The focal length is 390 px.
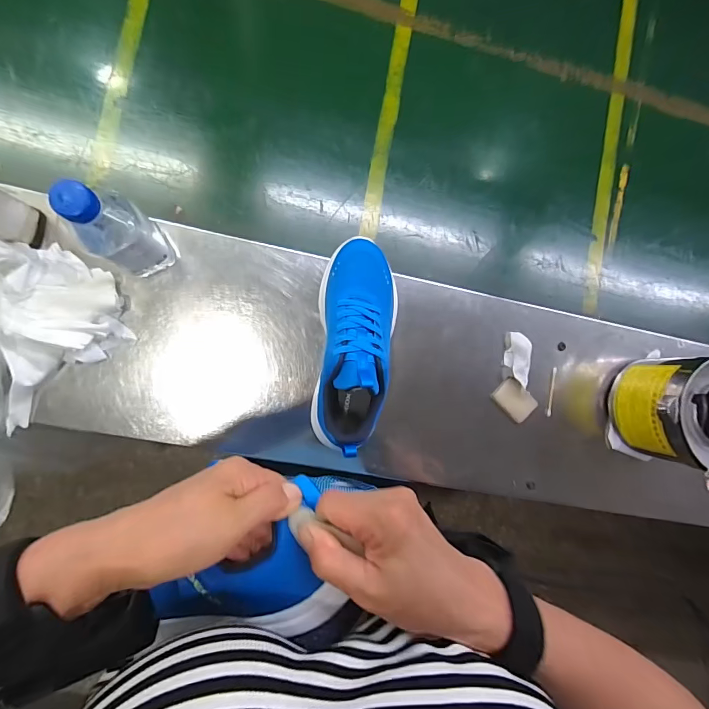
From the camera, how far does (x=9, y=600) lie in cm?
18.0

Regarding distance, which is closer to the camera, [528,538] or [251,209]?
[251,209]

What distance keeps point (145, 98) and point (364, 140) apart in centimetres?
28.9

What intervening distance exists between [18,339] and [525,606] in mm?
539

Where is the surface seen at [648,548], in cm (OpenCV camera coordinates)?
(106.1, 69.4, 140.7)

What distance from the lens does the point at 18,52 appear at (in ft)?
1.60

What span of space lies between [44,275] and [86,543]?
0.39 metres

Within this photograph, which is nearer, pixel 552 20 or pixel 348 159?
pixel 348 159

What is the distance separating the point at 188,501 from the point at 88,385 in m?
0.35

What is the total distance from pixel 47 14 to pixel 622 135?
2.669 ft

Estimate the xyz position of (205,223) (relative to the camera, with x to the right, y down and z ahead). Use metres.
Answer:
(-0.194, -0.172, 0.514)

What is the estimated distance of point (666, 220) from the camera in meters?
0.62

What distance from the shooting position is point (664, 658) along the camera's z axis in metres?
1.37

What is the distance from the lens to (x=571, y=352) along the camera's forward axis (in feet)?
1.81

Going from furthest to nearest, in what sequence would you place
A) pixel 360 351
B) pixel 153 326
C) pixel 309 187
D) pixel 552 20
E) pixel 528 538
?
pixel 528 538
pixel 552 20
pixel 309 187
pixel 153 326
pixel 360 351

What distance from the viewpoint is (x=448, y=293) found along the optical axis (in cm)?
52.5

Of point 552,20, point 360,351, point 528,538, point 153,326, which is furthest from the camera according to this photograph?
point 528,538

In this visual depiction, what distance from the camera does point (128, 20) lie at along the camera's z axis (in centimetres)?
50.7

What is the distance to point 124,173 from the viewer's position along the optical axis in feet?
1.65

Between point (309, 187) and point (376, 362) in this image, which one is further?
point (309, 187)

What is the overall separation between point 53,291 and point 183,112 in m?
0.28

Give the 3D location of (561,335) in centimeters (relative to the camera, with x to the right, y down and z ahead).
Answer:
(29.3, -2.8, 54.8)

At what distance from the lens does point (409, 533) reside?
220 mm
